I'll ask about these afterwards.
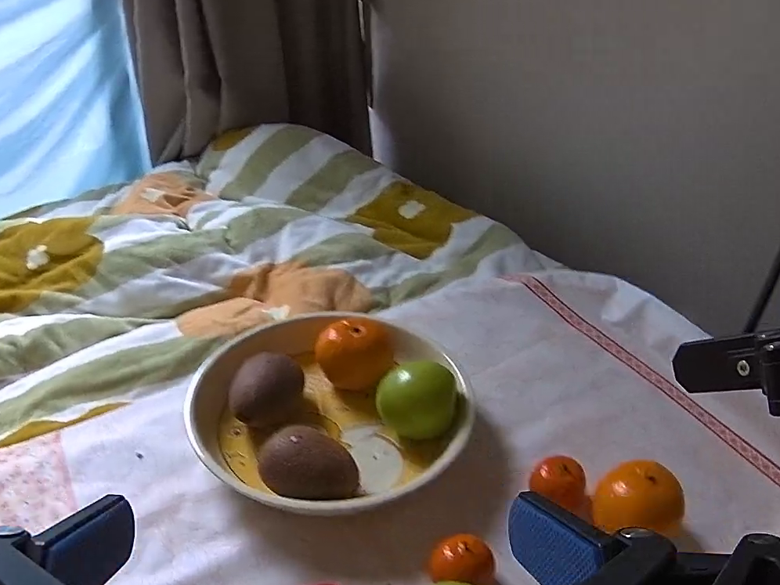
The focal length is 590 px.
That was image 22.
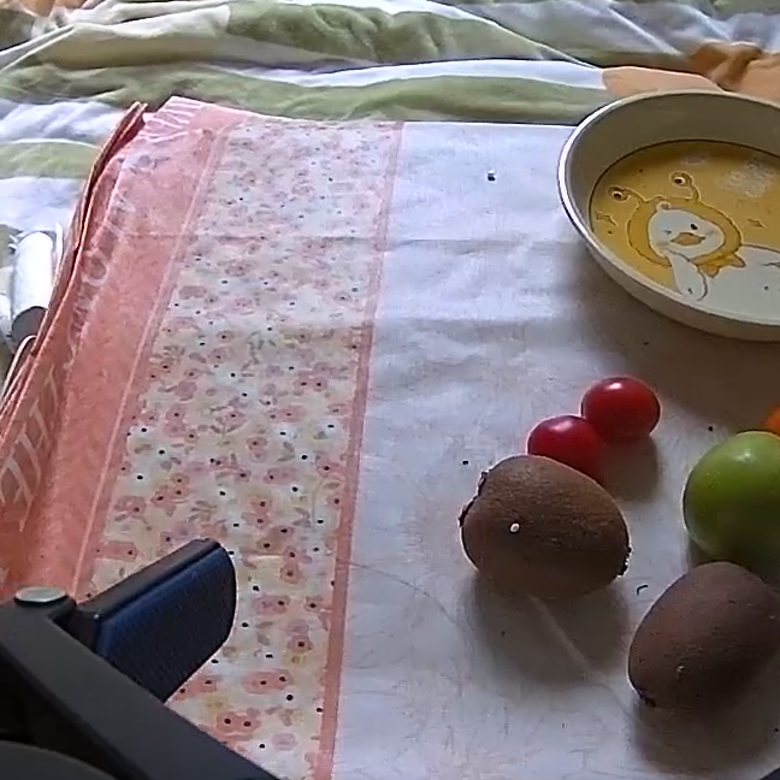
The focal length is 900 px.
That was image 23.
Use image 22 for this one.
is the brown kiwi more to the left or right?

left

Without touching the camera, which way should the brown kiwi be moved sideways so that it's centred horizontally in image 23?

left

